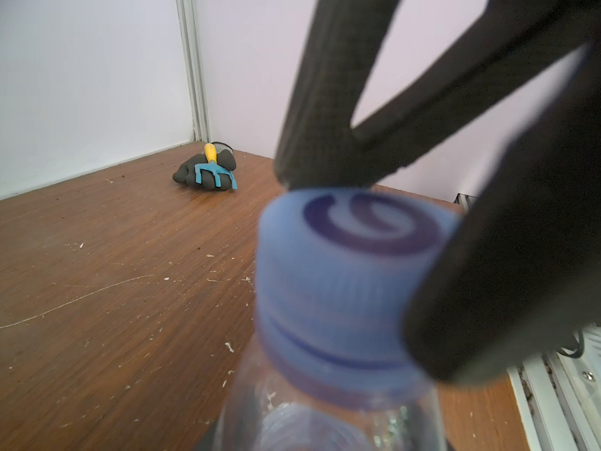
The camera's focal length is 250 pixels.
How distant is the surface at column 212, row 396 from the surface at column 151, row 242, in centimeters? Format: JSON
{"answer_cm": 23}

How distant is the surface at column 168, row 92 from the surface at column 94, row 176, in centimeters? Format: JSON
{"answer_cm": 26}

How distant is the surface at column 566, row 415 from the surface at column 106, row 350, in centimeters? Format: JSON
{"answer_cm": 41}

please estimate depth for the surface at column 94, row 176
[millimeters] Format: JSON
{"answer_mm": 515}

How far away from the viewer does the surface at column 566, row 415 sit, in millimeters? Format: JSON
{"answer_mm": 198}

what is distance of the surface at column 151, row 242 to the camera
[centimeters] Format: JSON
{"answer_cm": 36}

